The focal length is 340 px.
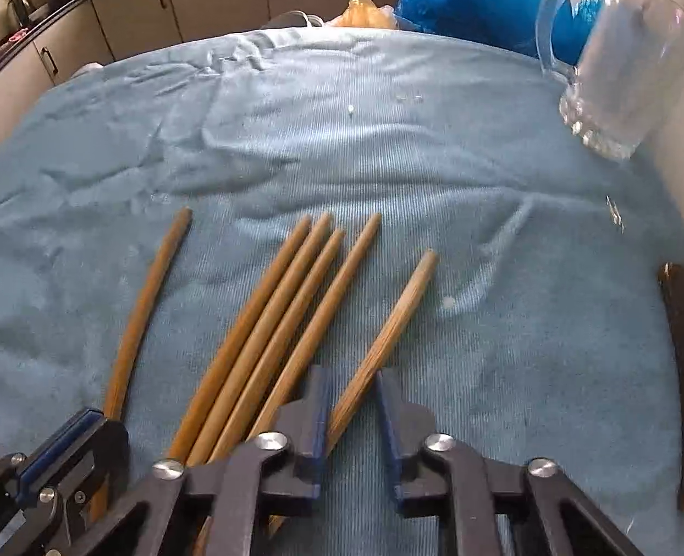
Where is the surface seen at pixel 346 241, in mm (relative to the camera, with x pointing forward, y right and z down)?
(154, 2, -17)

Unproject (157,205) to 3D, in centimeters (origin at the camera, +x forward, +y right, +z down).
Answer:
(16.6, -10.3, -4.1)

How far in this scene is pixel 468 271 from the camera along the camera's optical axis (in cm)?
14.8

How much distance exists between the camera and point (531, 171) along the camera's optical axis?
0.179 m

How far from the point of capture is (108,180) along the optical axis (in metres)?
0.178

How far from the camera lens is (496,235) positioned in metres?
0.157

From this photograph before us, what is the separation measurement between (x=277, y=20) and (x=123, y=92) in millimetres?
444

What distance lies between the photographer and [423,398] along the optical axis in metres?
0.124

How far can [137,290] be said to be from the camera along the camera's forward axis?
143 mm

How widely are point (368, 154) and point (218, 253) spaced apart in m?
0.096

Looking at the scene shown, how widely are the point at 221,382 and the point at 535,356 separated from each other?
5.28 inches

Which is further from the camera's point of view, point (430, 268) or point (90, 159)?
point (90, 159)

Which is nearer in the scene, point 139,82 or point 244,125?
point 244,125

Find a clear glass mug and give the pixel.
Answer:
[631, 76]

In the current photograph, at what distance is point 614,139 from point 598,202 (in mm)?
81

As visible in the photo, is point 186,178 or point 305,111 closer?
point 186,178

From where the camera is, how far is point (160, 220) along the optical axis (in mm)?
161

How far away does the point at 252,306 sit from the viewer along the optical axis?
0.135 m
